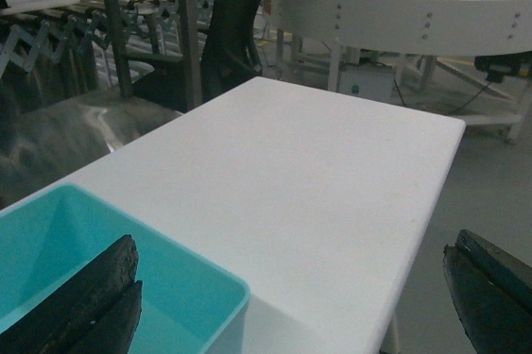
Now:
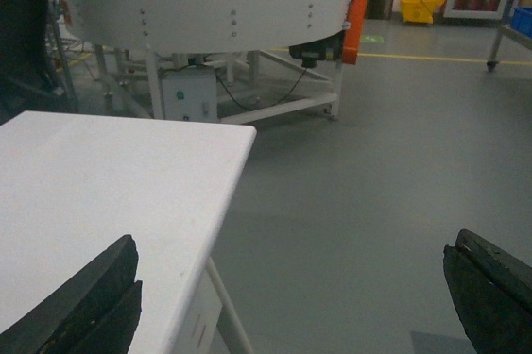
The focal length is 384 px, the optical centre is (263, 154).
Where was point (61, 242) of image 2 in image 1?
[308, 175]
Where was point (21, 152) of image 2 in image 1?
[261, 106]
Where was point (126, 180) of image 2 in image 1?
[351, 142]
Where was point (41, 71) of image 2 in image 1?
[246, 49]
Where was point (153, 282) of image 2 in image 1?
[389, 221]
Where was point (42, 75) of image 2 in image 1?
[246, 53]
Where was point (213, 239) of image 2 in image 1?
[434, 203]
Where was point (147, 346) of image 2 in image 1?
[394, 263]
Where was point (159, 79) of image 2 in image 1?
[339, 71]
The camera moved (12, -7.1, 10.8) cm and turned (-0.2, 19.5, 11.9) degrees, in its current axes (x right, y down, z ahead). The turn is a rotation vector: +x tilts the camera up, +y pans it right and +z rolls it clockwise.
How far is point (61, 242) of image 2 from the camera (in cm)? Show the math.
Match in image 1: (308, 175)
Lens distortion: small
With the camera's turn undone = (308, 175) rotated by (0.2, -19.5, -11.9) degrees = (180, 178)
Disparity in x = 180 - 61 = 119 px
Pixels from centre = 180 - 263 = -83 px
Depth = (focal length * move right - pixels from centre * move ahead) / disparity = (384 * 12 - (-83) * 10.8) / 119 = (4608 - (-896.4)) / 119 = 5504.4 / 119 = 46.3 cm
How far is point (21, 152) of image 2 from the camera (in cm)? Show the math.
Match in image 1: (261, 106)
Lens distortion: small
With the camera's turn undone = (261, 106) rotated by (0.2, -19.5, -11.9) degrees = (115, 117)
Disparity in x = 115 - 21 = 94 px
Pixels from centre = 115 - 263 = -148 px
Depth = (focal length * move right - pixels from centre * move ahead) / disparity = (384 * 12 - (-148) * 10.8) / 94 = (4608 - (-1598.4)) / 94 = 6206.4 / 94 = 66.0 cm
